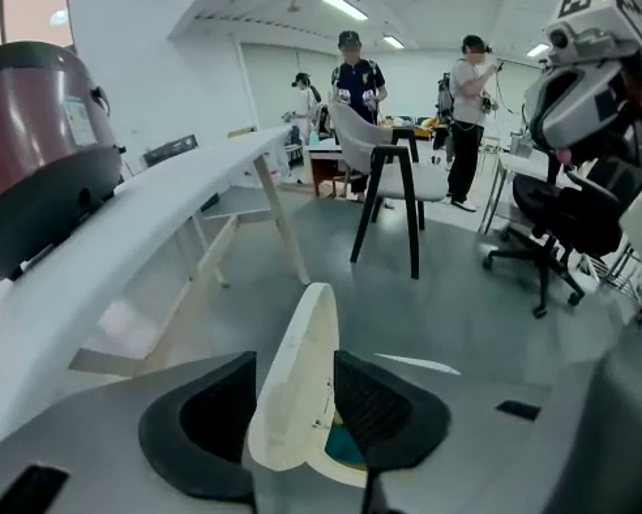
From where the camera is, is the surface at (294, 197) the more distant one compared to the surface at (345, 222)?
yep
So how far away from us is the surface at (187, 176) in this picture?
18.2 cm
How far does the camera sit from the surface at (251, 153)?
24.0 cm
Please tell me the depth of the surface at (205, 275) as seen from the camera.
52.8 cm
